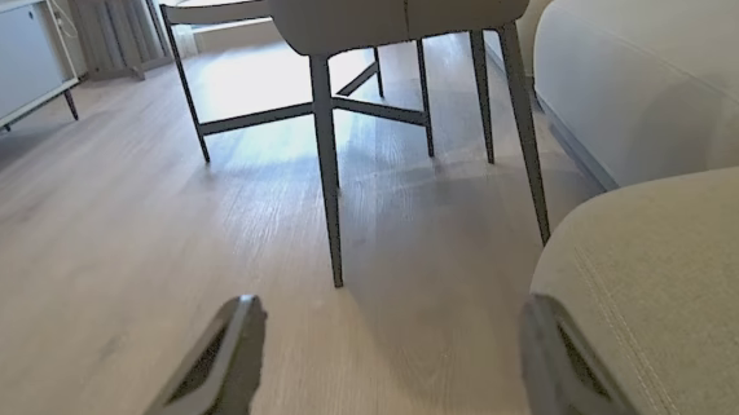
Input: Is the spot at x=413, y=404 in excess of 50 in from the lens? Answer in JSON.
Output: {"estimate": false}
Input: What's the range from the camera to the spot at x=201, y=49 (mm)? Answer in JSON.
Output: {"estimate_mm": 3829}
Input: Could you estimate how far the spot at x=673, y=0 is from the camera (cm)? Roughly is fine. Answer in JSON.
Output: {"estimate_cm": 114}
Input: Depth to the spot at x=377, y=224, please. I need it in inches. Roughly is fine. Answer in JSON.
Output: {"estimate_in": 53}
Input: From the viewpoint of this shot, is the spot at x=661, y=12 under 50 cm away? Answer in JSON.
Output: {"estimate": false}
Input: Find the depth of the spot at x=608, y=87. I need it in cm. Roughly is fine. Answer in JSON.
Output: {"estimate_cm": 110}
